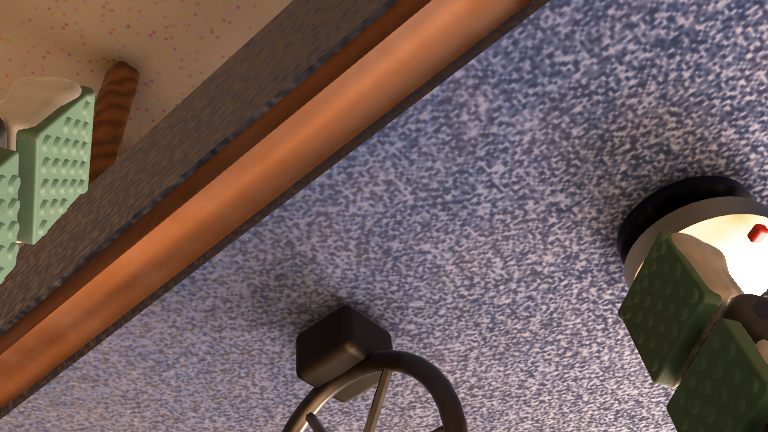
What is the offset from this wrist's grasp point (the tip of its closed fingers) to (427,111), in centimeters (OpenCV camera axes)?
(2.9, -6.5, 31.0)

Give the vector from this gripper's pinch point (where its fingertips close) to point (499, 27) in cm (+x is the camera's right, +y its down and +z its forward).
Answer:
(7.1, -11.2, 28.7)

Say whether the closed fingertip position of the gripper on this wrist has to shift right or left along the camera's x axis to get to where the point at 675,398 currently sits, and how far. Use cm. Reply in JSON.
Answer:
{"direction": "right", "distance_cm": 5.4}

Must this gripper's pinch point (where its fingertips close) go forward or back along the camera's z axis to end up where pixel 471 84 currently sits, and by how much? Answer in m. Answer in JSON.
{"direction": "forward", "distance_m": 0.300}

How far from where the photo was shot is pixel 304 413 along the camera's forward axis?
1.847 ft

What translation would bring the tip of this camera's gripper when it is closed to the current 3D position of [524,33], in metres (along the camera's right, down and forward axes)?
(0.085, -0.107, 0.279)

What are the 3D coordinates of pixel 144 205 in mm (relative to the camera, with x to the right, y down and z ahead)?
(-181, -8, 548)

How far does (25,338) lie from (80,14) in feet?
2.515

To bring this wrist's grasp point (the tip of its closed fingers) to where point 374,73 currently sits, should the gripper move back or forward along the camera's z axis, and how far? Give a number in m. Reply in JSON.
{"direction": "forward", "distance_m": 0.305}

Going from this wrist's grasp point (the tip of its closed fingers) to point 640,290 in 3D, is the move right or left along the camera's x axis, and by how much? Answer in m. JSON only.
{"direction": "right", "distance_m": 0.056}

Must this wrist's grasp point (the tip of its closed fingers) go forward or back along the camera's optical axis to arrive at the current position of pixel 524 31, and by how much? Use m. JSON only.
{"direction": "forward", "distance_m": 0.279}

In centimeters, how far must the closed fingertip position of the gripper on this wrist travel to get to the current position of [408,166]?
34.0

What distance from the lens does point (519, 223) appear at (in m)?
0.534

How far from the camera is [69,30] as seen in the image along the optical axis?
1.205 metres

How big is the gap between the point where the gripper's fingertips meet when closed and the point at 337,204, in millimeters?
356

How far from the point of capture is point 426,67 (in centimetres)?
45.5

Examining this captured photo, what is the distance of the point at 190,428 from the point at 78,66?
2.674 ft

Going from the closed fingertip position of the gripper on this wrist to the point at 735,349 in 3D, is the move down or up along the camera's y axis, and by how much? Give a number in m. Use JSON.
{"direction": "down", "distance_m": 0.024}

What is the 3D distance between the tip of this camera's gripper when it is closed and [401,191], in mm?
353

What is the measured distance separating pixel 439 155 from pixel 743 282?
0.781ft
